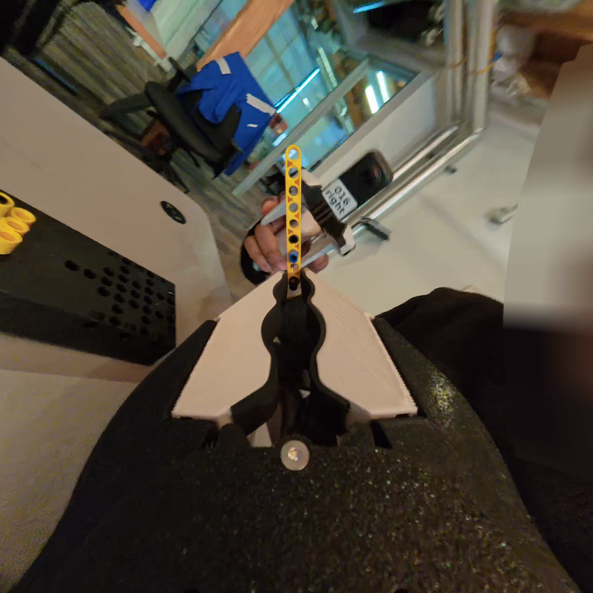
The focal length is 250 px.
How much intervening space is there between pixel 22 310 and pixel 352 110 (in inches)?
191.72

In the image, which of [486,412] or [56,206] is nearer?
[56,206]

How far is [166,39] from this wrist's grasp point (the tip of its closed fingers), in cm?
654.5

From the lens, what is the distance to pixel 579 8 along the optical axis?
168.5 centimetres

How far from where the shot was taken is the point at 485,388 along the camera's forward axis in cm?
30.4

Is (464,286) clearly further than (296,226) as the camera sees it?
Yes

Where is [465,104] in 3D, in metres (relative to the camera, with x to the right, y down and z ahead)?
(1.558, -1.765, 2.288)

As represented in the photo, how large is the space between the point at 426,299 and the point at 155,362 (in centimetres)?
44.1

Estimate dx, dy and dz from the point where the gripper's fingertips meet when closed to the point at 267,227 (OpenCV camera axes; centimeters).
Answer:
(-3.1, -6.0, 11.3)

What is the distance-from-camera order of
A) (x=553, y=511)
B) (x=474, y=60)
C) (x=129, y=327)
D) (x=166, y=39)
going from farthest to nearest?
(x=166, y=39) > (x=474, y=60) > (x=553, y=511) > (x=129, y=327)

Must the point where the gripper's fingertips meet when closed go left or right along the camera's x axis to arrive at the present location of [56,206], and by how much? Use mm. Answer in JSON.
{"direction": "left", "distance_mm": 167}

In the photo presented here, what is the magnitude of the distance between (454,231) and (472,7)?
1531mm

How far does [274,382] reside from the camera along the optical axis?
0.07 metres

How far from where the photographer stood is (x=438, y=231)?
8.045 feet

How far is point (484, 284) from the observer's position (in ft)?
6.87

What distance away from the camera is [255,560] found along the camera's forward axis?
39 mm

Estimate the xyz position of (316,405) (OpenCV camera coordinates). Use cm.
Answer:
(0.6, 3.3, 7.6)

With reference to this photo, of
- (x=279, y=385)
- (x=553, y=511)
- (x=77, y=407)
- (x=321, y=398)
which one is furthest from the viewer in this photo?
(x=279, y=385)

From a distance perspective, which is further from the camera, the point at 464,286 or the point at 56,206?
the point at 464,286

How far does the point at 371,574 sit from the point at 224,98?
7.676 ft

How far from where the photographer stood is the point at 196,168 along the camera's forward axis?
3004 millimetres

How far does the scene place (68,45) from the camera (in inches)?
84.91

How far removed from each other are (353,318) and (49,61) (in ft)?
9.63

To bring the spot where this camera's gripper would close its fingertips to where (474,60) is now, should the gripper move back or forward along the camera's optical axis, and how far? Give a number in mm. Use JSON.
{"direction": "forward", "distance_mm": 1745}

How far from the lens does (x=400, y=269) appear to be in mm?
2513

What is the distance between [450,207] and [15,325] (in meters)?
3.02

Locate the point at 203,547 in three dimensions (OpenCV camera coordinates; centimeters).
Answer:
(-1.5, 4.1, 4.0)
